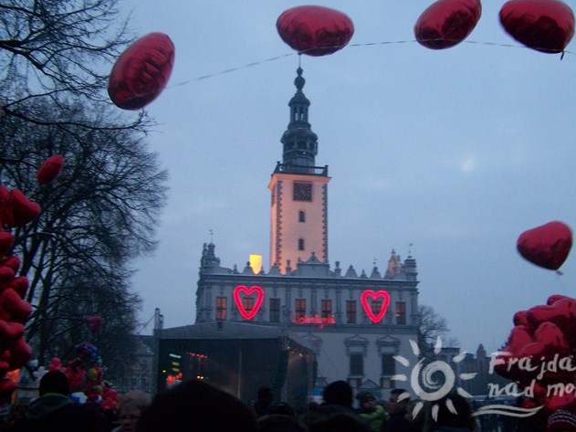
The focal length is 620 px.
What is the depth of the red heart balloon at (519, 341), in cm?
651.6
